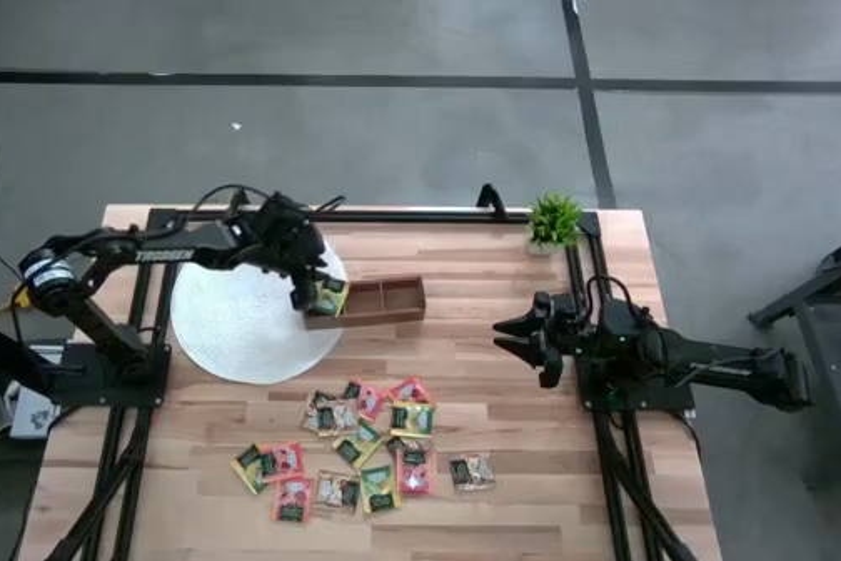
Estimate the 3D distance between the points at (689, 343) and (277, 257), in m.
0.693
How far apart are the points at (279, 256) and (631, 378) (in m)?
0.640
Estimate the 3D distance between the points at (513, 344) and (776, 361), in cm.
40.0
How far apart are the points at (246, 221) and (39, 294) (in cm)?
32.2
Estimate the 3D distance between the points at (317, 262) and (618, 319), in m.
0.542
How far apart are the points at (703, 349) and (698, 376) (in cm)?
6.9
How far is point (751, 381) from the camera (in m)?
0.876
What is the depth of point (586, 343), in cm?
86.4
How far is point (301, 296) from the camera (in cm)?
94.0
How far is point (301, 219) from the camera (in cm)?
93.6
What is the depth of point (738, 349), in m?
0.841
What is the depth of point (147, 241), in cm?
74.0
